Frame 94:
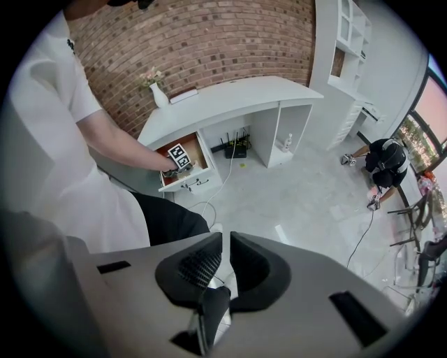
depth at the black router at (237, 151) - 135 cm
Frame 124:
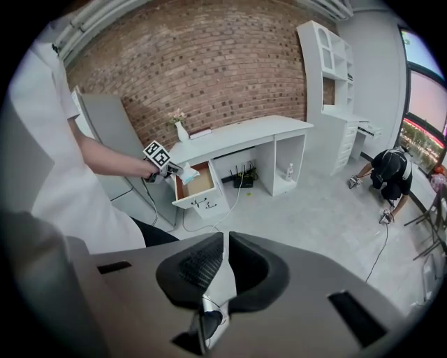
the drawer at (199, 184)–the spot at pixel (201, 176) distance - 8 cm
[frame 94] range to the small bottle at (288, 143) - 101 cm
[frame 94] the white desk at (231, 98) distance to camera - 57 cm
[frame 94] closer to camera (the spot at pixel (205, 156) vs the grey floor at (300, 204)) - the spot at pixel (205, 156)
